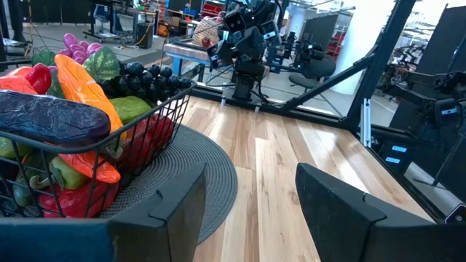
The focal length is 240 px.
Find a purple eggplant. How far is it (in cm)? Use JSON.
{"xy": [50, 119], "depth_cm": 17.4}
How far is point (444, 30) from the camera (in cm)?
277.0
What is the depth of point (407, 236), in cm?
4.8
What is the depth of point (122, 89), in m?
0.308
